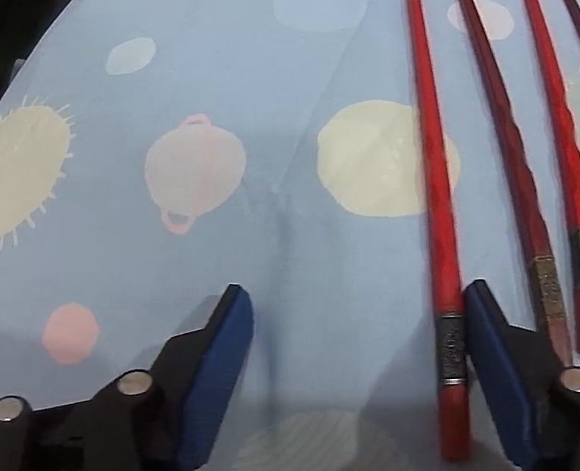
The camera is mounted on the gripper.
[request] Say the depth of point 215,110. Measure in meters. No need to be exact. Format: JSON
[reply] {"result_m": 0.16}
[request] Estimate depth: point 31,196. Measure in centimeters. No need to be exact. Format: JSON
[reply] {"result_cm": 15}
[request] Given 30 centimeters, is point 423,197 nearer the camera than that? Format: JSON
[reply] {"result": true}
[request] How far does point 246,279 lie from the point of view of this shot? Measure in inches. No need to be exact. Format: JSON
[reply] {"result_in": 5}
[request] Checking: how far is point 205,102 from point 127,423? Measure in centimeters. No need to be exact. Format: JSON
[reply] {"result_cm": 12}
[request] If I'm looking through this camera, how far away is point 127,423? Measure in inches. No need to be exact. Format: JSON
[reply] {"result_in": 3}
